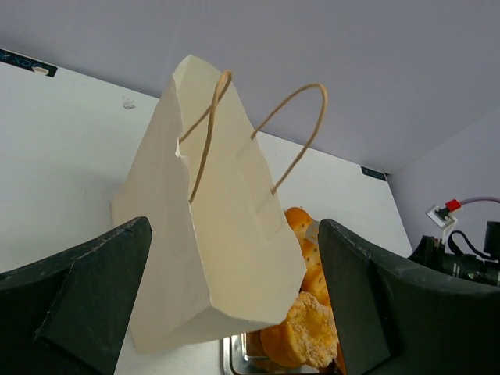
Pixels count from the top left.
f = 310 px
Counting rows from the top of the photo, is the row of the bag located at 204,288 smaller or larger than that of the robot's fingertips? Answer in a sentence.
The row number is larger for the bag located at 204,288.

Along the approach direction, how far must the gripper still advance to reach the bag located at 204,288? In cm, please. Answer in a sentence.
The along-axis distance from the fingertips to the bag located at 204,288 works out to 1.0 centimetres.

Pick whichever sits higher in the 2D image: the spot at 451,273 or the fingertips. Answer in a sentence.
In the 2D image, the fingertips appear higher than the spot at 451,273.

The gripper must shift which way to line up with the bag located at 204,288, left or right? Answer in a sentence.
For alignment with the bag located at 204,288, the direction of travel is left.

